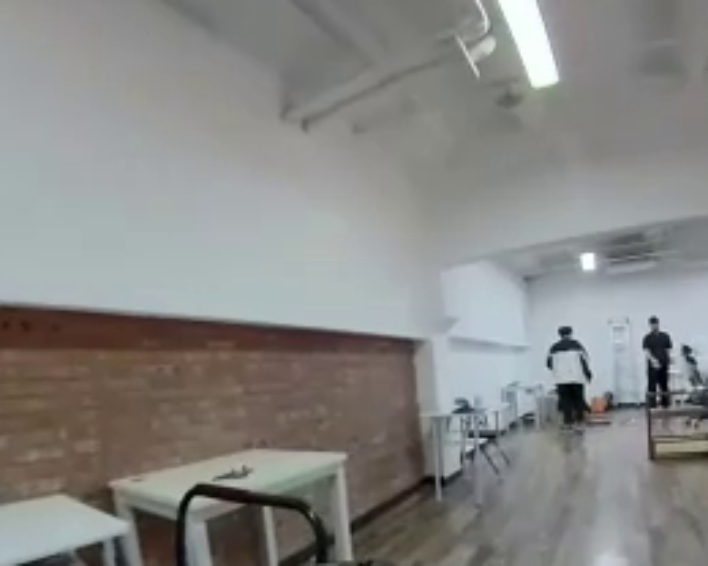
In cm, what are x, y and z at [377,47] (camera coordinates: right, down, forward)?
(14.4, -156.9, 264.6)

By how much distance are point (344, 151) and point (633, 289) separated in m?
4.393

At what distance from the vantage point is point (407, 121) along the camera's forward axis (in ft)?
11.135

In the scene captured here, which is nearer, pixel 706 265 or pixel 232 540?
pixel 232 540

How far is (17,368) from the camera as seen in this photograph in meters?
1.185

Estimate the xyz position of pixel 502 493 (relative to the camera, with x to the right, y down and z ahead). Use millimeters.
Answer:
(1215, 1673, 2916)

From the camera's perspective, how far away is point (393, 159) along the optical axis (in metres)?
3.743

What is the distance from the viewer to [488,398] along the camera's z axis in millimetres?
4898

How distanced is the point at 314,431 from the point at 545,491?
2.013 meters

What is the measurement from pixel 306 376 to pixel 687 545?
2.397 m

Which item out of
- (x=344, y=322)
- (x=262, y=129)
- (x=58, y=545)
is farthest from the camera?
(x=344, y=322)

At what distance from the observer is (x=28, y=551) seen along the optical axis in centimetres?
66.5

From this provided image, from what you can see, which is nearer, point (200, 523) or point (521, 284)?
point (200, 523)

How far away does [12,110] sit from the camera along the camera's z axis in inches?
47.94

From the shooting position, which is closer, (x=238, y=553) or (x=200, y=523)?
(x=200, y=523)

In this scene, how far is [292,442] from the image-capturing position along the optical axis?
221.3 centimetres

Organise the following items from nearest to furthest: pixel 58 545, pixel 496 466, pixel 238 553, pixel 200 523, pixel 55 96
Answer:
pixel 58 545
pixel 200 523
pixel 55 96
pixel 238 553
pixel 496 466

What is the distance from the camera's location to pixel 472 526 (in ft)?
7.664

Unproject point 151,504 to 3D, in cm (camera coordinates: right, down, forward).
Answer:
(-68.2, 70.5, 114.8)

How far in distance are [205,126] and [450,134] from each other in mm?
2404

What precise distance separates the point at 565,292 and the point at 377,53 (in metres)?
4.267

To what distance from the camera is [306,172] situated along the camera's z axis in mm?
2623

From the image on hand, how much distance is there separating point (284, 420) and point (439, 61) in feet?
7.068
